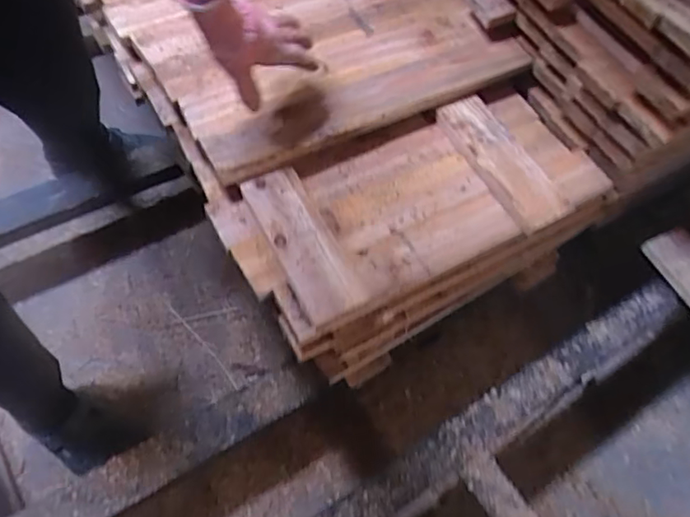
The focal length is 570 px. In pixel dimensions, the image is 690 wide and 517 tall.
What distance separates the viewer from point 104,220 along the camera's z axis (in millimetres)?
1033

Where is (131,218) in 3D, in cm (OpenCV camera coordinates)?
(-39.1, -7.3, 104.0)

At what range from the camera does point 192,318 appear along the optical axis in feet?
3.151

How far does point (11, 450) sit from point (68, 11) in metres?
0.675

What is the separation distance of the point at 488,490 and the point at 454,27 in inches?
26.87

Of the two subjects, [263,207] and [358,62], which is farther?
[358,62]

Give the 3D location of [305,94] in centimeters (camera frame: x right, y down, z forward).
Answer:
(-5.4, -22.9, 79.1)

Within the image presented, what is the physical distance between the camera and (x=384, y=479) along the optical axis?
681mm

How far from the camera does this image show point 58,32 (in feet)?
2.951

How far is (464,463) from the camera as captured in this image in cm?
69.9

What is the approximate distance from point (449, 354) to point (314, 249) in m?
0.397

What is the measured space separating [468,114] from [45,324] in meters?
0.751

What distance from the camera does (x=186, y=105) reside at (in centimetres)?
74.8

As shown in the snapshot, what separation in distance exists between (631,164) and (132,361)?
2.617 feet

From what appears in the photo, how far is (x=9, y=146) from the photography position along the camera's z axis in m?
1.091

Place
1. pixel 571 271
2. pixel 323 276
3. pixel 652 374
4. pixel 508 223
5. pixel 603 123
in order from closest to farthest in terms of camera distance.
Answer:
1. pixel 323 276
2. pixel 508 223
3. pixel 603 123
4. pixel 652 374
5. pixel 571 271

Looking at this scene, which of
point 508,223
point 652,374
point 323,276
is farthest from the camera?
point 652,374

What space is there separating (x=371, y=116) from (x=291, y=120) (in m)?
0.110

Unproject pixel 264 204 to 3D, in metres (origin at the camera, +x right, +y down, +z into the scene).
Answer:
(-0.100, -0.067, 0.707)

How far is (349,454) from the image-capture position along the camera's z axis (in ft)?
2.798

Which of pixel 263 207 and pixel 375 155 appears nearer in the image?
pixel 263 207

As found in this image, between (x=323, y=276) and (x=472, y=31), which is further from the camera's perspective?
(x=472, y=31)

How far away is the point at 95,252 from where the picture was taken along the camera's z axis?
3.308 ft
